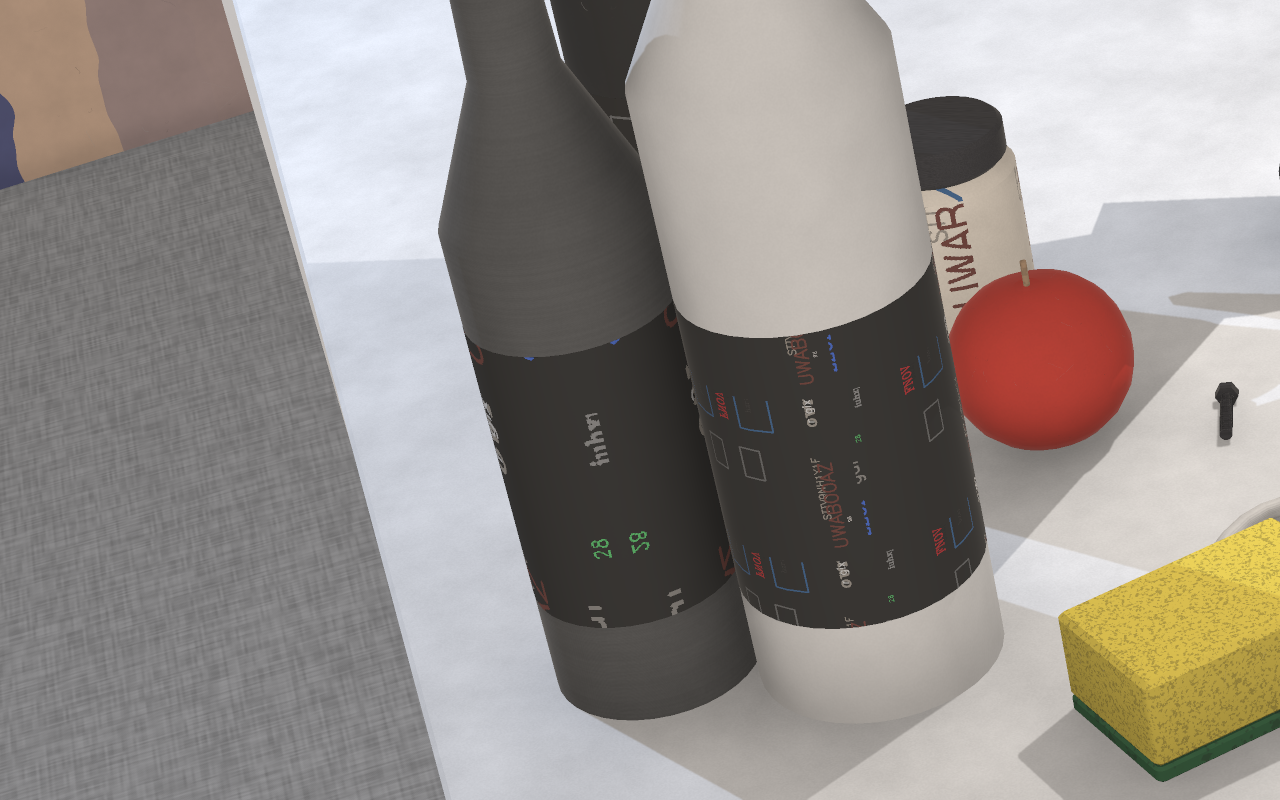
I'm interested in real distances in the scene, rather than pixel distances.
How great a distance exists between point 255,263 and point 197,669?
78.4cm

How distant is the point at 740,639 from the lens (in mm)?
1230

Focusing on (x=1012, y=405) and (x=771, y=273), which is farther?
(x=1012, y=405)

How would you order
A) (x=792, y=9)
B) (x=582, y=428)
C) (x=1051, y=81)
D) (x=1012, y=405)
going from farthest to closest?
(x=1051, y=81)
(x=1012, y=405)
(x=582, y=428)
(x=792, y=9)

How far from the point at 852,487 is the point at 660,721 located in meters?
0.129

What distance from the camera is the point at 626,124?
4.302 feet

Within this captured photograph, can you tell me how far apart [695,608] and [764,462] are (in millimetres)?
81

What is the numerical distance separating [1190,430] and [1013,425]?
7.1cm

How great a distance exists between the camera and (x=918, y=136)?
53.70 inches

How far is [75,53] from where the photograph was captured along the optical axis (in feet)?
13.154

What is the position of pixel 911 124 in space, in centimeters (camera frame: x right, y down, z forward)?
(10.7, -10.9, 137.5)

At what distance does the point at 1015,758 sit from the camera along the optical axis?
116.1cm

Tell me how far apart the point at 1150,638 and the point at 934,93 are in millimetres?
529

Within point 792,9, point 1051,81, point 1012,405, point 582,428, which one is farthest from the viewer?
point 1051,81

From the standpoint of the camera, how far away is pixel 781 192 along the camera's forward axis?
109.5 centimetres

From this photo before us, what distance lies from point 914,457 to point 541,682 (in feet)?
0.610

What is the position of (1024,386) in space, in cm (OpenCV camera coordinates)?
(14.2, -0.5, 128.7)

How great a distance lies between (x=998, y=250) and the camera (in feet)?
4.491

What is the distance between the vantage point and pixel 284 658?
119.94 inches

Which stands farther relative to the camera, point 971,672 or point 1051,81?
point 1051,81

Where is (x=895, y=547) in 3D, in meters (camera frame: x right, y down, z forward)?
(0.086, 0.049, 1.163)

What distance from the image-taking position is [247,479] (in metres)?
3.337

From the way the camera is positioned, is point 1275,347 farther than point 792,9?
Yes
